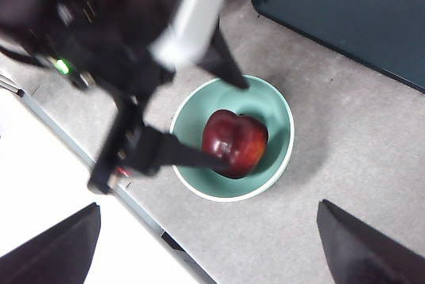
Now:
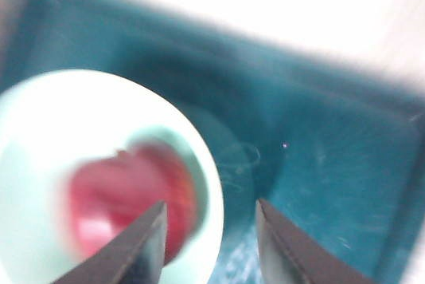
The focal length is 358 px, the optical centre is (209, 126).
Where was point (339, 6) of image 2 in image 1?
out of view
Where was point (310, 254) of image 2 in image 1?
on the gripper
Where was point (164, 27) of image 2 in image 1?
out of view
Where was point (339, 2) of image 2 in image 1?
out of view
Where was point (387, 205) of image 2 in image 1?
out of view
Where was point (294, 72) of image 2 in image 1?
out of view
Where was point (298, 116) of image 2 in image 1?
out of view
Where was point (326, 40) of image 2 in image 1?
out of view
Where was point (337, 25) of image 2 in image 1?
out of view
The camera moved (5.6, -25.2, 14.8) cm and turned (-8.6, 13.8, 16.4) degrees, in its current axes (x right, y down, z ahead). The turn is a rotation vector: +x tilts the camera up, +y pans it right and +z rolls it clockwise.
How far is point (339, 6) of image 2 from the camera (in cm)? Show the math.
Same point in image 1: out of view, so can't triangulate
Estimated depth ≈ 20.7 cm
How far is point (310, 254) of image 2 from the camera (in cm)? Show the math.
Same point in image 1: it moves with the camera, so can't triangulate
Estimated depth ≈ 8.5 cm
